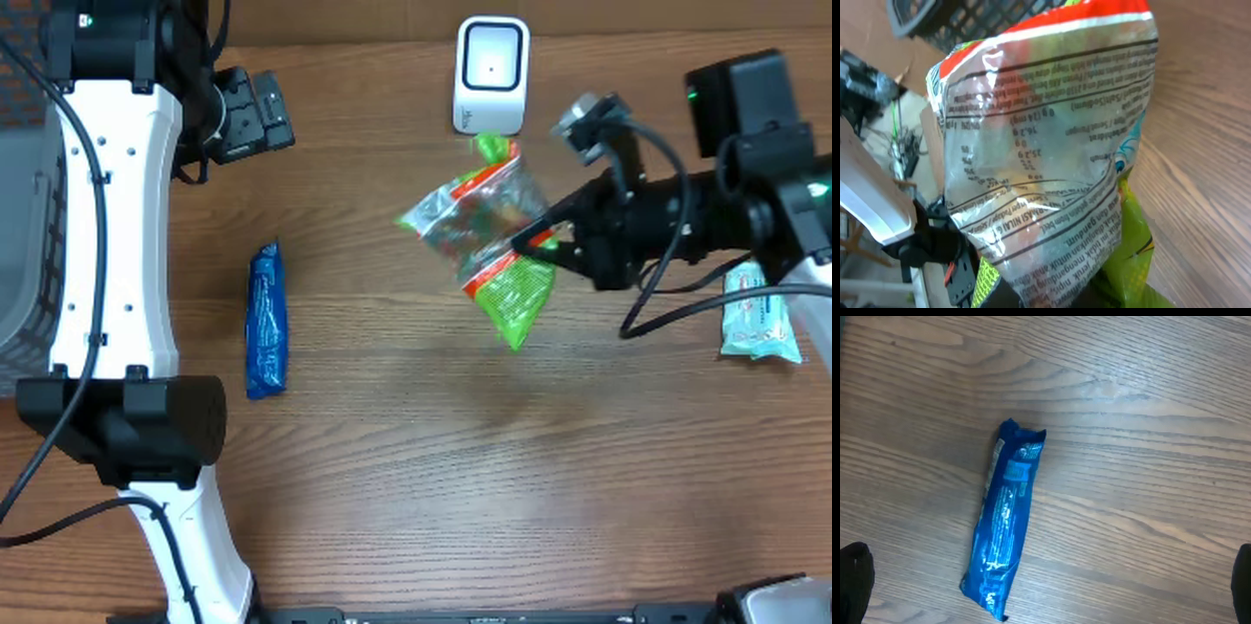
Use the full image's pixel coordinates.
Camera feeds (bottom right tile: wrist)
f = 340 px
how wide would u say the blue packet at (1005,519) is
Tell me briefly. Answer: Just about 4.6 centimeters.
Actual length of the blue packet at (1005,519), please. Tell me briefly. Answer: Probably 17.2 centimeters.
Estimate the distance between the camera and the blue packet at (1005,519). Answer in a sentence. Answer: It's 30.6 centimeters away.
